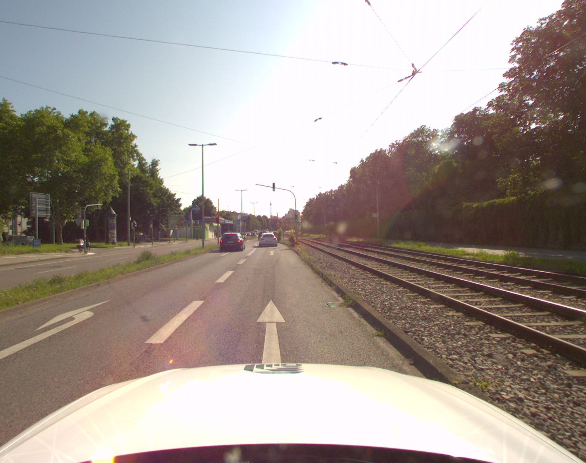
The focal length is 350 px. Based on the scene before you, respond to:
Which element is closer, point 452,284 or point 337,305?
point 337,305

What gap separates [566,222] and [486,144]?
914 inches

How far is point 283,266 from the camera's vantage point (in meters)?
16.2

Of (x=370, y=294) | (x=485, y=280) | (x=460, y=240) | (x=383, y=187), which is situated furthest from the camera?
(x=383, y=187)

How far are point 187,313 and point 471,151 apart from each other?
39.7m

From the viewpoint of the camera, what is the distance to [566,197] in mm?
18318

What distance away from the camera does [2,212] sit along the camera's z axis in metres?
52.8

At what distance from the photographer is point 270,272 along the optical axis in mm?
13617

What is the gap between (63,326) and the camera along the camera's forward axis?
5783mm

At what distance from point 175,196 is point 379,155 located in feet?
161

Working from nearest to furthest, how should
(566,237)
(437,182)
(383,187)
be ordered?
(566,237), (437,182), (383,187)

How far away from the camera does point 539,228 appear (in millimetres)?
20428

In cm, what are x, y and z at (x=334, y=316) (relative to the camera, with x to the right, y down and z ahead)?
(73, 155, 663)

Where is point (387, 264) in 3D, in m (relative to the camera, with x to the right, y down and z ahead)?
(4.09, 1.41, 15.95)

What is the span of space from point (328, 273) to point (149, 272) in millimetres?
7211

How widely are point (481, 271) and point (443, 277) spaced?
11.6 ft

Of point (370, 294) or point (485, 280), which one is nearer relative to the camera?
point (370, 294)

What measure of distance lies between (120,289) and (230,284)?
311 cm

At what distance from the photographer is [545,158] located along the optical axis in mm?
19311

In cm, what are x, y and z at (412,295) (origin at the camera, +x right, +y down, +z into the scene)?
(277, 147, 856)

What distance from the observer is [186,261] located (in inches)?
754

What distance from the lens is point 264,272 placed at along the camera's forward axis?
1361 cm
